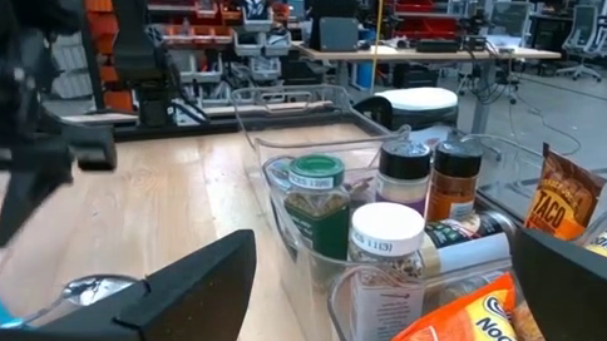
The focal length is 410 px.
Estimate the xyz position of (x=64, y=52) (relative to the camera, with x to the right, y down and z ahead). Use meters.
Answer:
(-1.425, -0.711, 2.583)

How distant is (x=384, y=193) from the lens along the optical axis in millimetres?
354

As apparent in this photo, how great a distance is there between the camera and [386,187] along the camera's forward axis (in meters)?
0.350

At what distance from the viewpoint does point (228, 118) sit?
0.791 m

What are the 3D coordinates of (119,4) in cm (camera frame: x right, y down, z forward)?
(-26.7, -24.4, 62.4)

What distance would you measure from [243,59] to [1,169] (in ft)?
7.011

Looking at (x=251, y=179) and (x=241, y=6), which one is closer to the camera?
(x=251, y=179)

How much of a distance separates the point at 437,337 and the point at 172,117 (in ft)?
2.094

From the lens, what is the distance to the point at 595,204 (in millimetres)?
268

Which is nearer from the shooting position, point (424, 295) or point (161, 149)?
point (424, 295)

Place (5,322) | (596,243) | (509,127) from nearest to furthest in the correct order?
(596,243) → (5,322) → (509,127)

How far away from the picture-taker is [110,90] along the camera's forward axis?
2.638 m

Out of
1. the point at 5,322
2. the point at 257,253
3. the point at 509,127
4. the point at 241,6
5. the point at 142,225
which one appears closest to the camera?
the point at 5,322

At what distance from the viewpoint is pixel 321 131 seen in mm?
747

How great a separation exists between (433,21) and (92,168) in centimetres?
364.7

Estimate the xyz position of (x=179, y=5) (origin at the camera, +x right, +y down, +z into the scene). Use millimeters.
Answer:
(-643, -869, 2213)

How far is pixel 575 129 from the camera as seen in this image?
346.0 cm

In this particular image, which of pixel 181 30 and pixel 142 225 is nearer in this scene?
pixel 142 225

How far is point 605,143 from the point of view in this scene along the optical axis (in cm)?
314.7

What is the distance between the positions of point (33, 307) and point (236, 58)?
7.146 ft

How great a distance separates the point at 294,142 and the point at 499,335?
532 millimetres

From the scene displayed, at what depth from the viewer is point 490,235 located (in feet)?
1.065

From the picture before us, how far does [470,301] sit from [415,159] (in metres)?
0.145
